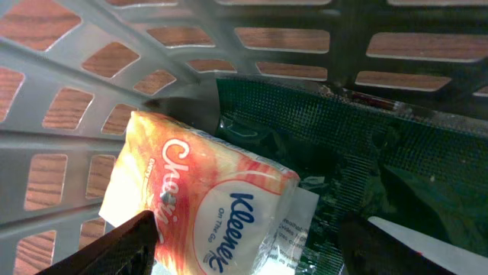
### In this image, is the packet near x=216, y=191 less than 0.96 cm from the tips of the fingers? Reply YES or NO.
NO

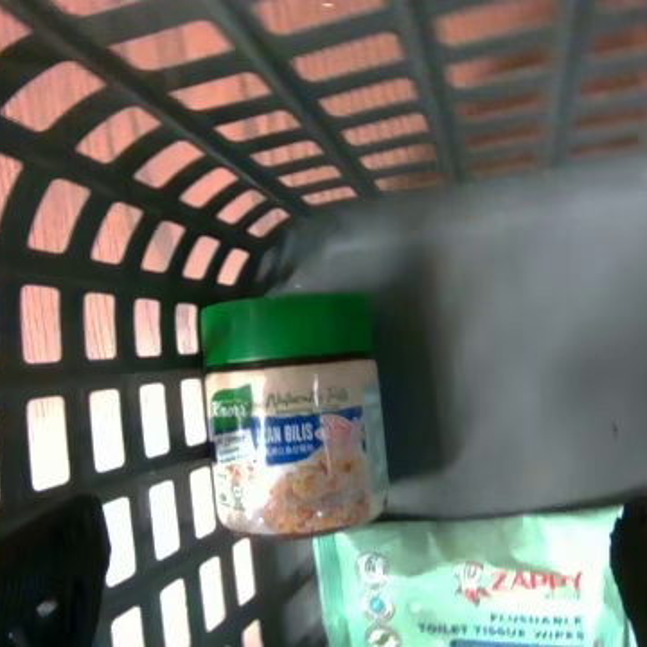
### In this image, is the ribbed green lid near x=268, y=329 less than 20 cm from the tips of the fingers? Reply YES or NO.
YES

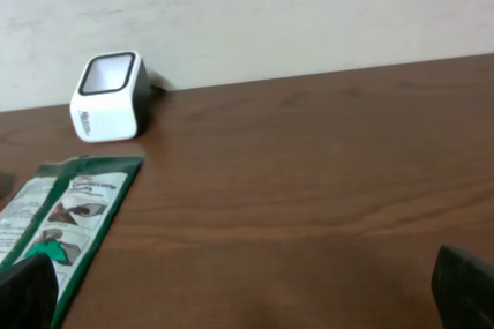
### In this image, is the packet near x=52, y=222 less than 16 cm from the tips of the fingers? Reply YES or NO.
NO

